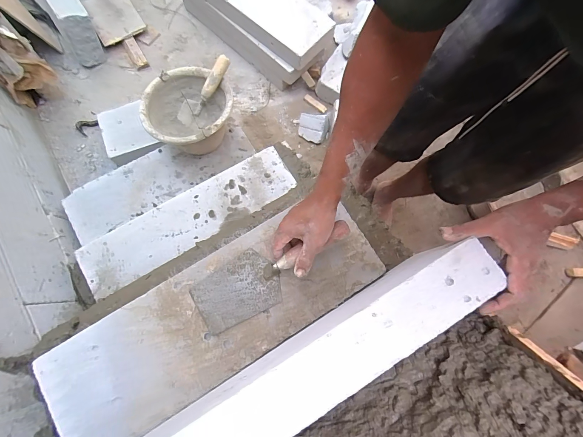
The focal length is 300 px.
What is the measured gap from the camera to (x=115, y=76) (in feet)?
4.453

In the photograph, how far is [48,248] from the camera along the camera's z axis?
855 millimetres

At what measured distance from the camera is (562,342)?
113.8 cm

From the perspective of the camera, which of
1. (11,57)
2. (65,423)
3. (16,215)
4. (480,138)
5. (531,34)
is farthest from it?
(11,57)

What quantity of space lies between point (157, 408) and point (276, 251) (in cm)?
32.0

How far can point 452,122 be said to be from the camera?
66.6 centimetres

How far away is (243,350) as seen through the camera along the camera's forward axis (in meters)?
0.523

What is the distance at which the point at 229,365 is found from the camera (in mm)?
515

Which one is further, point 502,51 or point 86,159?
point 86,159

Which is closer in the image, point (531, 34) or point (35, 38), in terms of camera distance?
point (531, 34)

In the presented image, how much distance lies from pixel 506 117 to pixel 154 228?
2.750 feet

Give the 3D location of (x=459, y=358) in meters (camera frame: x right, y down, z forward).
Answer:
(0.272, 0.229, 0.489)

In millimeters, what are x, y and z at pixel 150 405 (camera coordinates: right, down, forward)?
(-232, 307, 494)

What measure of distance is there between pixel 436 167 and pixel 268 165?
461 mm

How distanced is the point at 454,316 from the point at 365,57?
0.339 m

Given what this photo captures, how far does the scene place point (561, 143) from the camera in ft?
1.704

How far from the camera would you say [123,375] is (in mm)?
508

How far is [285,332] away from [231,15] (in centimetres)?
119.6

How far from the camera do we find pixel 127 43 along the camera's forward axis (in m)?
1.342

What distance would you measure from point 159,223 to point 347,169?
603mm

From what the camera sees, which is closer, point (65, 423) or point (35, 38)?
point (65, 423)

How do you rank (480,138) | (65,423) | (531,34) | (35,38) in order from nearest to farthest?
1. (531,34)
2. (65,423)
3. (480,138)
4. (35,38)

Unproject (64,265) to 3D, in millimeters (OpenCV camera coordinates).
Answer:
(-652, 136, 863)
